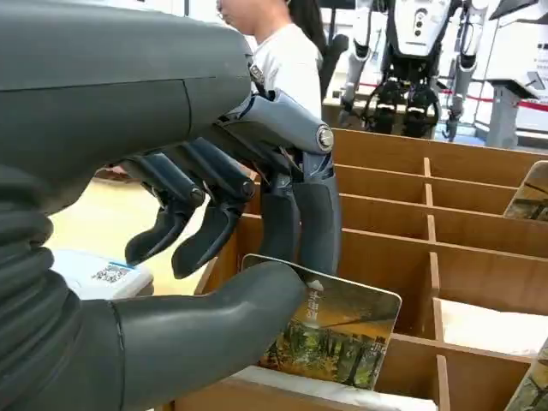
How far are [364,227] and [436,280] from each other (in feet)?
0.152

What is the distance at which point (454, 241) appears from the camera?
0.553 feet

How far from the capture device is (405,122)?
1846 millimetres

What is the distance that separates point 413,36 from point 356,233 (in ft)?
5.659

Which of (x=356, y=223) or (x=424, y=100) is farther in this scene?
(x=424, y=100)

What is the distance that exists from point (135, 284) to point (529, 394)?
0.703ft

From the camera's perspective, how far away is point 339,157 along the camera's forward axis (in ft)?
0.712

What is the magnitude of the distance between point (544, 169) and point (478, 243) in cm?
4.4

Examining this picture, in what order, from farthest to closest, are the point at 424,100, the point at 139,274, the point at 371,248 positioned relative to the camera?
the point at 424,100 > the point at 139,274 > the point at 371,248

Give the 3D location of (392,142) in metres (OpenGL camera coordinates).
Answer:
(0.069, 0.036, -0.207)

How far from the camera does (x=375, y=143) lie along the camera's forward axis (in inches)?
8.26

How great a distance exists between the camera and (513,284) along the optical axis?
150mm

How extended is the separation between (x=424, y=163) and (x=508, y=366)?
4.61 inches

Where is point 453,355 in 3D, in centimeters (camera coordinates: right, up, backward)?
(5.8, -4.9, -11.3)

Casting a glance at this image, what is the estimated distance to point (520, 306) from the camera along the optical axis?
15.2 centimetres

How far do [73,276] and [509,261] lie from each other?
9.64 inches

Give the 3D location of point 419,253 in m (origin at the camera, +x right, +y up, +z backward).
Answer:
(0.064, -0.021, -0.156)

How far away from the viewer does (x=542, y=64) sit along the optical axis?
12.044 feet

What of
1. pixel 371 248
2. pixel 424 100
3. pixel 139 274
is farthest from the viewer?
pixel 424 100

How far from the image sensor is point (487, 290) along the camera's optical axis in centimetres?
15.3

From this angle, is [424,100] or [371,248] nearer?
[371,248]

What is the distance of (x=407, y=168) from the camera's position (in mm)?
207
